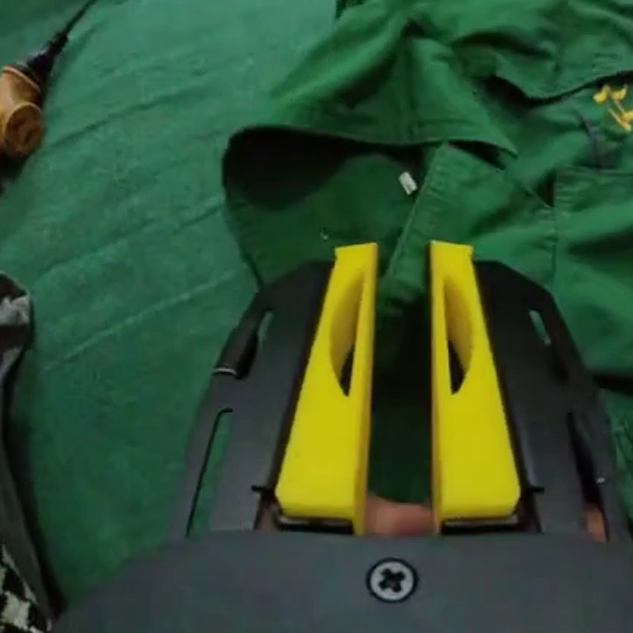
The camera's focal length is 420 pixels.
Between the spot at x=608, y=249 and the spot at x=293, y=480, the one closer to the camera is the spot at x=293, y=480.
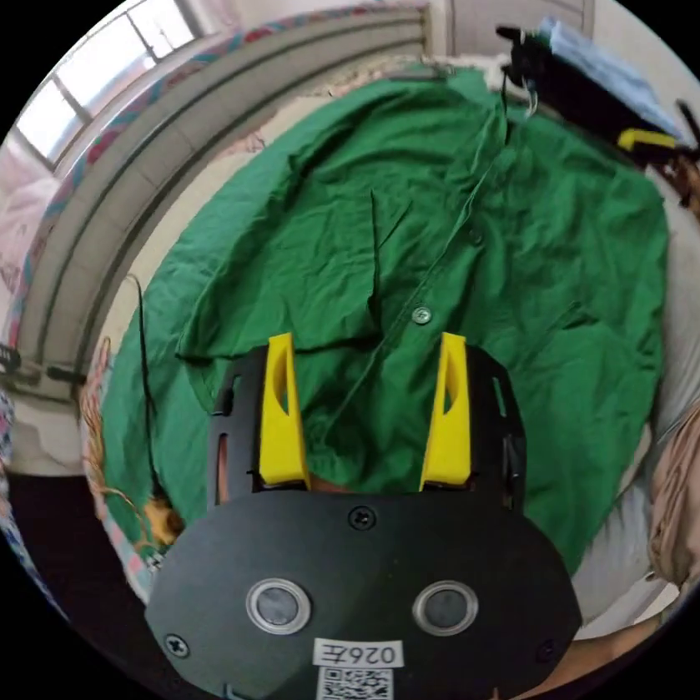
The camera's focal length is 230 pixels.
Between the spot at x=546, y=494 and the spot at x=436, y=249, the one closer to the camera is the spot at x=546, y=494.
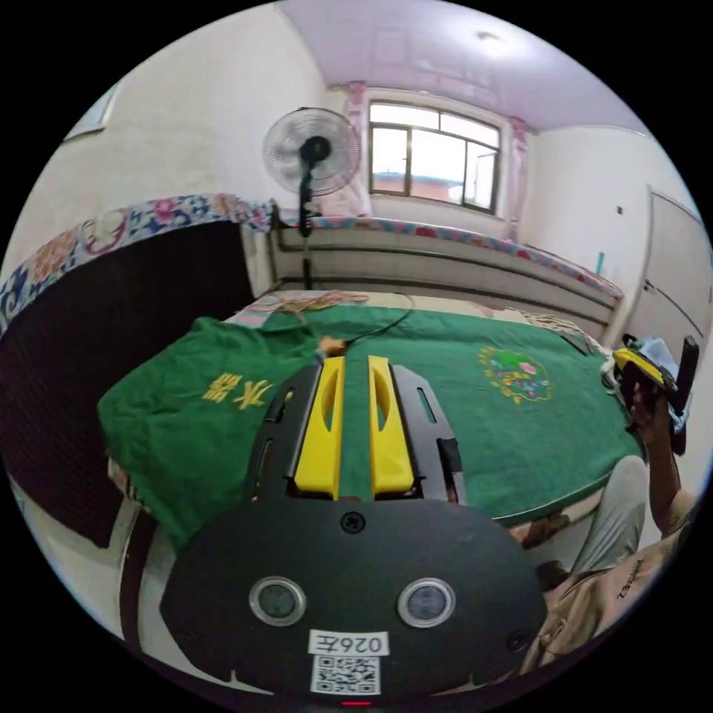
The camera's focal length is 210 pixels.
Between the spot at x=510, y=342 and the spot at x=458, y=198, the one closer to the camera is the spot at x=510, y=342.
